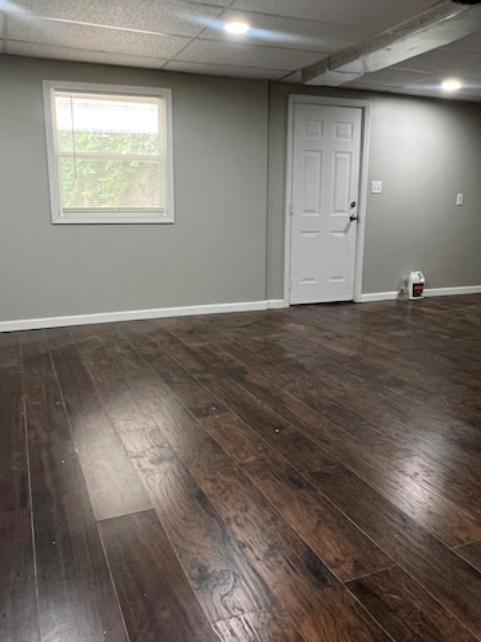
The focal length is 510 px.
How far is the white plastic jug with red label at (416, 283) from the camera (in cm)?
598.8
